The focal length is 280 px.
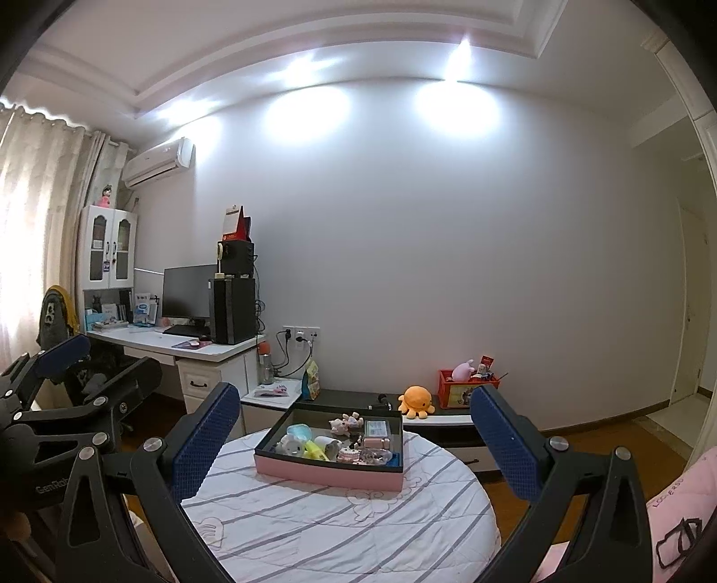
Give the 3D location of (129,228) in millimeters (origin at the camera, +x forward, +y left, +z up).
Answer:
(1823, 2029, 719)

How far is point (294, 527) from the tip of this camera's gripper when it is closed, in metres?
0.351

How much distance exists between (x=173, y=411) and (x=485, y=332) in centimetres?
246.6

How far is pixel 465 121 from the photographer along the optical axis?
1.426 m

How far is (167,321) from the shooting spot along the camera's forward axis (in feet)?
5.941

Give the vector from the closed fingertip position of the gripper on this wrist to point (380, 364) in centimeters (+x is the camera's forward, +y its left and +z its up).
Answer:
(148.6, -16.3, -30.2)

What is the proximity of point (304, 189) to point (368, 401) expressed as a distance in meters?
1.330

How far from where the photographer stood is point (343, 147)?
5.133 ft

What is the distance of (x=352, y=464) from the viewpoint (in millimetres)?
413

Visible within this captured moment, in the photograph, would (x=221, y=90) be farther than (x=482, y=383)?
Yes

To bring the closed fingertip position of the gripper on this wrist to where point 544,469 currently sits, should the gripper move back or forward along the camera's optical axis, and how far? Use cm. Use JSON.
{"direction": "back", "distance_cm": 7.0}

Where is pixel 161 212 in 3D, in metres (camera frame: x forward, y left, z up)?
(1.829, 1.617, 0.802)

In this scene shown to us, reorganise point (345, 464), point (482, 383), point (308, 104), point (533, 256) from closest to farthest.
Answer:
point (345, 464) → point (482, 383) → point (533, 256) → point (308, 104)

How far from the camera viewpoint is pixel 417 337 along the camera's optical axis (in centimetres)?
157.3

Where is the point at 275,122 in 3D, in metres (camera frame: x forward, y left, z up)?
(1.621, 0.557, 1.338)

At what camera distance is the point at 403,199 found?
60.40 inches

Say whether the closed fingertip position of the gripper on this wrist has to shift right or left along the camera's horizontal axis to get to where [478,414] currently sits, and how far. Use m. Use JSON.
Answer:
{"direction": "right", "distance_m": 0.053}

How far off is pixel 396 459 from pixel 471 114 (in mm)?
1990

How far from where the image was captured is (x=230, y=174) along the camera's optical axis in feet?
5.570

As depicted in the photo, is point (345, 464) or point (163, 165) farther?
point (163, 165)

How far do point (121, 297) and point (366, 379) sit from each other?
230.1 centimetres

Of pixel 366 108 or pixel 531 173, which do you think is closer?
pixel 531 173

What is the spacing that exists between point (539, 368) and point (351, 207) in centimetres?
157.5

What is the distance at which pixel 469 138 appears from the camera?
1.436 metres

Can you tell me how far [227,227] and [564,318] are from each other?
7.159ft

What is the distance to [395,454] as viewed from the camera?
0.494 metres

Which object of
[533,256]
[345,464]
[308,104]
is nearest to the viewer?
[345,464]
